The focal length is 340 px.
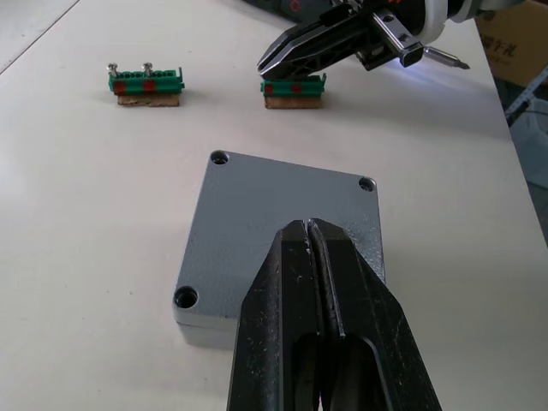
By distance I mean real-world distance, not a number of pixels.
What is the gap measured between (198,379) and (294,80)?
0.204 metres

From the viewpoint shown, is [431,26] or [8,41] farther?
[8,41]

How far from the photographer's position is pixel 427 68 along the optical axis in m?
0.316

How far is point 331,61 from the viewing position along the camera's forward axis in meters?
0.236

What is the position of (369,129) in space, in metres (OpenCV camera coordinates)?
(0.071, -0.057, 0.254)

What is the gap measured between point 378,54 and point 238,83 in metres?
0.105

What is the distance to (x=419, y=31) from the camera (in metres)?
0.215

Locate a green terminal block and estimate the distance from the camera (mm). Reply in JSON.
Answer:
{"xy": [293, 88], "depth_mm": 249}

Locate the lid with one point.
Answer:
(286, 220)

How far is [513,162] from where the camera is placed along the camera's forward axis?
0.261m

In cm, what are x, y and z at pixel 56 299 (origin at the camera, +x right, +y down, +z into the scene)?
(-10.3, 4.4, 15.7)

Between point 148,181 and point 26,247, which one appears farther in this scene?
point 148,181

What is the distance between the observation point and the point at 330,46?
0.223 m

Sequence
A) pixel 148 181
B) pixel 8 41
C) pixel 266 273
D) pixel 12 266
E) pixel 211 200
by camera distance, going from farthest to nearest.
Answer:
pixel 8 41
pixel 148 181
pixel 12 266
pixel 211 200
pixel 266 273

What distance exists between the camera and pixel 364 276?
6.9 centimetres

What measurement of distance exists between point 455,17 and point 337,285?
23.9 centimetres

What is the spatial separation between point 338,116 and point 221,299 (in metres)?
0.186

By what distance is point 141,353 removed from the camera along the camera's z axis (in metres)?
0.150

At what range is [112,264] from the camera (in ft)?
0.558
